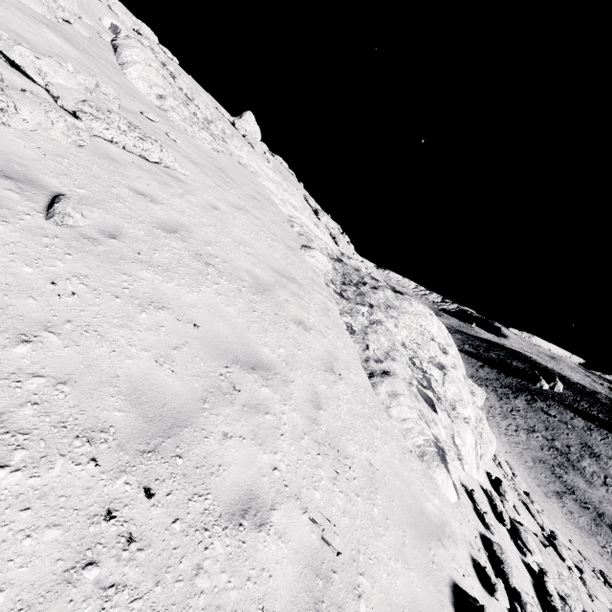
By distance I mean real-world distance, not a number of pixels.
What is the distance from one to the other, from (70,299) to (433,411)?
28.5ft

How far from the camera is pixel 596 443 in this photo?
46781mm

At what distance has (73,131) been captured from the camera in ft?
19.0

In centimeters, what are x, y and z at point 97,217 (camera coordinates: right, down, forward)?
(-329, -139, 481)

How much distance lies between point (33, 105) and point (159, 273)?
161 inches

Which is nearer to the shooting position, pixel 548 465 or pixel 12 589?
pixel 12 589

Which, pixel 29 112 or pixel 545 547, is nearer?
pixel 29 112

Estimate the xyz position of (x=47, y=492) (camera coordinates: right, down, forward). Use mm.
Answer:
(-1856, 1341, 2195)

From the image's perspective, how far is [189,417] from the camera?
11.1 ft

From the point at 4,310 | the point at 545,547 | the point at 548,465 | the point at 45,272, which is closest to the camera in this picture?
the point at 4,310

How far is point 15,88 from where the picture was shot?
5.56 m

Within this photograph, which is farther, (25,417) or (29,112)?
(29,112)

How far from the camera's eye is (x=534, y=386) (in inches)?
2406

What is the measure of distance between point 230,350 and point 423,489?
4.76 metres

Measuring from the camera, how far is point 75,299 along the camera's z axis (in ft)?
11.5

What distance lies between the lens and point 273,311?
647cm

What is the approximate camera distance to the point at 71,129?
18.9ft

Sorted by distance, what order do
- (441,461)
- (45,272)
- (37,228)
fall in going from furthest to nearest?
1. (441,461)
2. (37,228)
3. (45,272)

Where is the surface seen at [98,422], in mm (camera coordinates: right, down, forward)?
(-1863, 1040, 2740)

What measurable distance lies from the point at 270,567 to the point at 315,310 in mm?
5868

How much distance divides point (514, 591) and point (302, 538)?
221 inches

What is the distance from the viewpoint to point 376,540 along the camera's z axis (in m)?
4.14

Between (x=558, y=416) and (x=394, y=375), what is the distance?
61.6 meters
